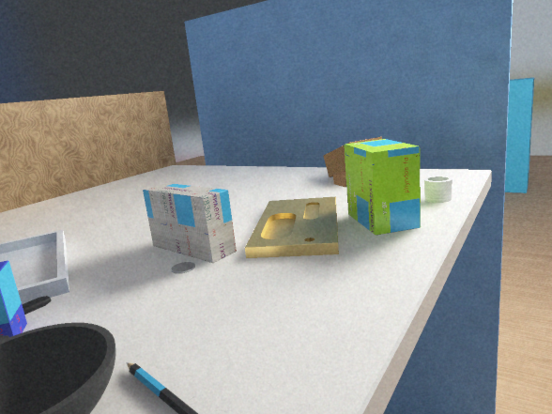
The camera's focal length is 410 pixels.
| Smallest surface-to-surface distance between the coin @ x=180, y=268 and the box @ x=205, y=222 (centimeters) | 1 cm |
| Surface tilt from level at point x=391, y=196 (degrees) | 90 deg |
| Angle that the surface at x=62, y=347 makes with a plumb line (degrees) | 27 deg |
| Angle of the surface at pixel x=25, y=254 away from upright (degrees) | 90 deg |
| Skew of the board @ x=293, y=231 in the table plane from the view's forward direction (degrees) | 9 deg |
